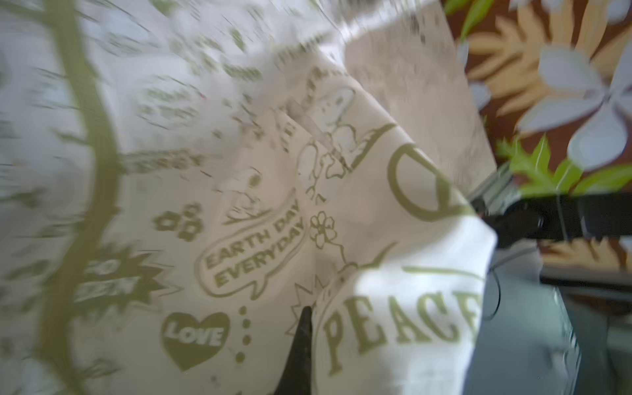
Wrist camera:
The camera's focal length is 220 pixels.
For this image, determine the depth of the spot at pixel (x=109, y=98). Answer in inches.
7.5 in or so.

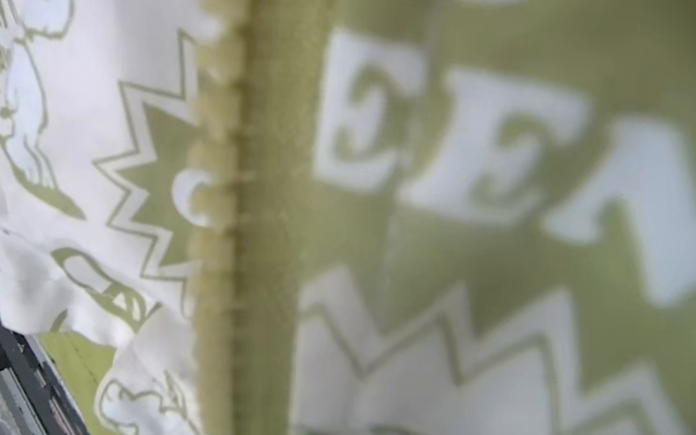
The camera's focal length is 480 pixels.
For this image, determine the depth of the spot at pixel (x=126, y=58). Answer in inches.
2.7 in or so.

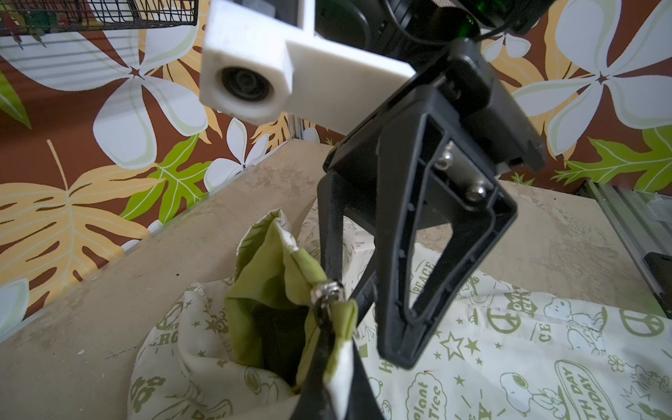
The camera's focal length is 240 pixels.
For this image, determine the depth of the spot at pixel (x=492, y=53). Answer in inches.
18.0 in or so.

